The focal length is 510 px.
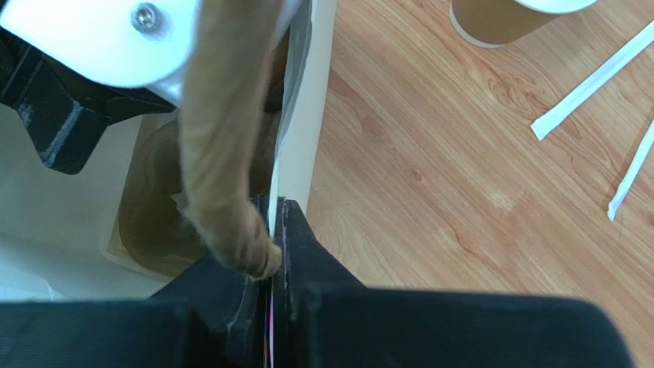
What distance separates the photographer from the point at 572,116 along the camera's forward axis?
0.42m

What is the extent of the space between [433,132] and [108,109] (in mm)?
296

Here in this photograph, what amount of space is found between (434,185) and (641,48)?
0.684ft

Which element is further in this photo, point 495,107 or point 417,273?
point 495,107

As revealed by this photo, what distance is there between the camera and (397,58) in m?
0.41

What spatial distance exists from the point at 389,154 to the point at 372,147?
0.01m

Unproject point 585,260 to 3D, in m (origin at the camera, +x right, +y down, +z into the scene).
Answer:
(0.191, 0.056, 0.404)

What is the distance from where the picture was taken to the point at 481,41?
404mm

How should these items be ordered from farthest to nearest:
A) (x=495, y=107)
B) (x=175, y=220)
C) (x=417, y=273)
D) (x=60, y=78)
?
(x=495, y=107), (x=417, y=273), (x=175, y=220), (x=60, y=78)

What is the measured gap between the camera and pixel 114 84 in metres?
0.09

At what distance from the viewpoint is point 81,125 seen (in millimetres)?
139

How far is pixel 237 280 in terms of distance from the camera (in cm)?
8.7

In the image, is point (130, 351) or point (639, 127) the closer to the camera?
point (130, 351)

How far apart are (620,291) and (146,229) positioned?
34.9 centimetres

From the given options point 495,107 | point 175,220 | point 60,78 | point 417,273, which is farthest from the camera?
point 495,107

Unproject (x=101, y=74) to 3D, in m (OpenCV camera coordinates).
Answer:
(-0.043, -0.021, 0.092)

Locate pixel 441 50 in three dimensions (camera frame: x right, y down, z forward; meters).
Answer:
(0.091, -0.107, 0.411)

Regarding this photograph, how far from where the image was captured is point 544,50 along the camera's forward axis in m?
0.42

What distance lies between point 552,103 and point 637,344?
0.19m

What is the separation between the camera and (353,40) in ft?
1.32

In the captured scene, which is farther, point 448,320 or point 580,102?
point 580,102

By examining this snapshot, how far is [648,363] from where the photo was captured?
1.313 ft

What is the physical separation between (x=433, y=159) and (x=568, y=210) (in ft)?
0.36
